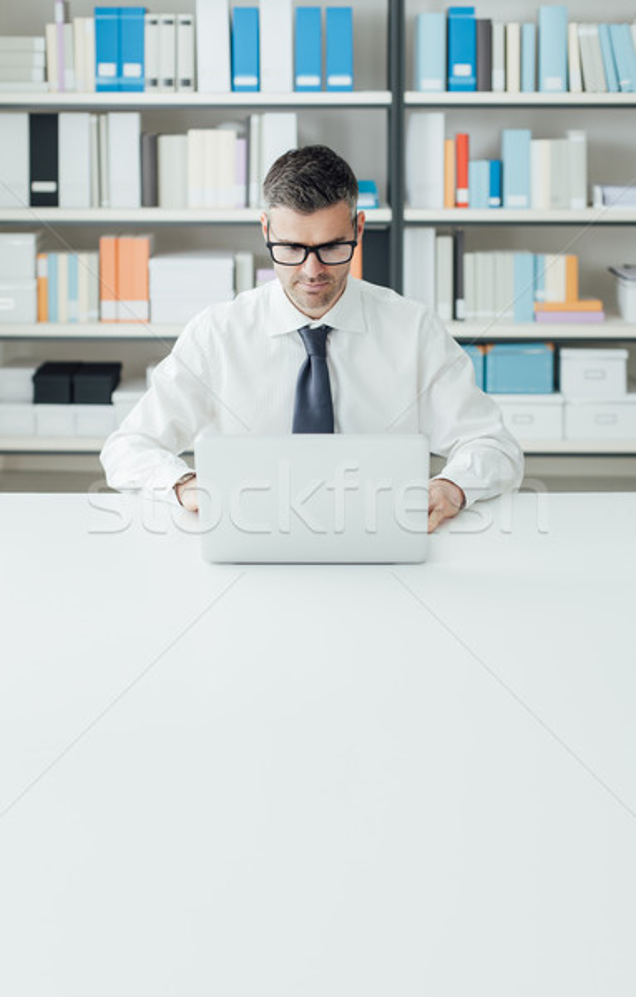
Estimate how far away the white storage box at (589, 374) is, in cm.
373.8
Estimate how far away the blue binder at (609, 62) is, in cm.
356.8
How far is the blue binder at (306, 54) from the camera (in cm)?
352.9
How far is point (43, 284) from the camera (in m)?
3.713
